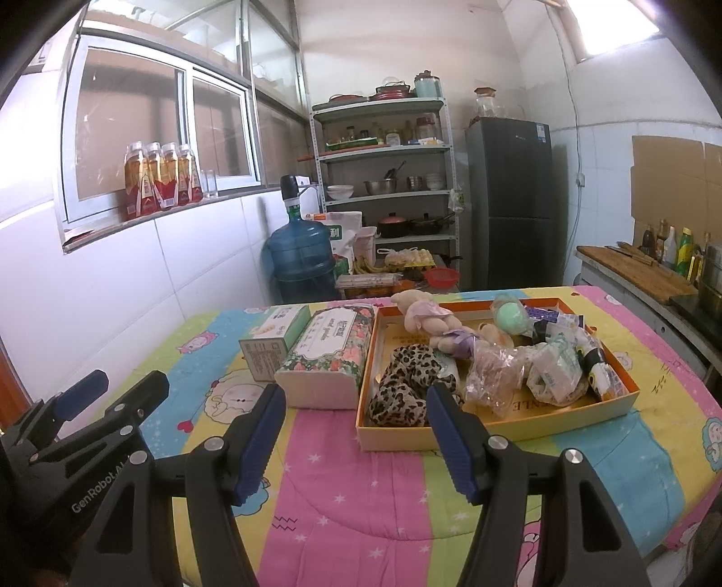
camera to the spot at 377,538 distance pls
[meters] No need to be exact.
about 0.15 meters

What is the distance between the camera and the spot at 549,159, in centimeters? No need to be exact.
about 136 centimeters

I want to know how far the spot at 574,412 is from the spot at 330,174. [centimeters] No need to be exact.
about 234 centimeters

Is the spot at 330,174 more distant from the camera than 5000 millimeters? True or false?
false

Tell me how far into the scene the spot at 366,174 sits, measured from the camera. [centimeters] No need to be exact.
about 207 centimeters

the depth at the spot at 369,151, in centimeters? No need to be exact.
about 174 centimeters

